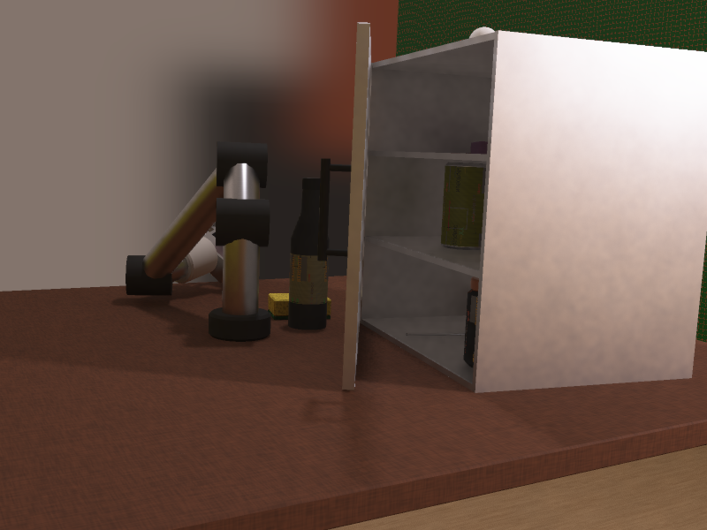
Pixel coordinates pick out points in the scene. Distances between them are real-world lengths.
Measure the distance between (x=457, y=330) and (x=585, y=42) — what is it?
0.487 meters

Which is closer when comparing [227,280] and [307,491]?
[307,491]

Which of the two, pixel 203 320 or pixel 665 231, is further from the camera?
pixel 203 320

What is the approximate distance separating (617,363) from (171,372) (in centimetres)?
55.0

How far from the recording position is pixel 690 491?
2.982 m

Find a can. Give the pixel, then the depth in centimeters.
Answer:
[463, 206], 113.0 centimeters

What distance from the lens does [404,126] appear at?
1274 mm

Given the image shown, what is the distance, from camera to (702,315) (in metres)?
4.425

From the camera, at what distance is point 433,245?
1.187 m

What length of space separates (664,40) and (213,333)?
415.2cm

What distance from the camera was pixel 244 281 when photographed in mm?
1146

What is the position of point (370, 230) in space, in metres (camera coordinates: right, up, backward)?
(0.027, 0.054, -1.281)

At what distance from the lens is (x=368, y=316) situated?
1.300m

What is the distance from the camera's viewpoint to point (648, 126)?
3.177 ft

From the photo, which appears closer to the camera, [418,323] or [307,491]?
[307,491]

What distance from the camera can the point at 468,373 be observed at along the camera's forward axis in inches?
39.18

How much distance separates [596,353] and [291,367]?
37.9cm

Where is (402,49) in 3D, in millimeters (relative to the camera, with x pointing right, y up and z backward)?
(398, 1752, -6528)
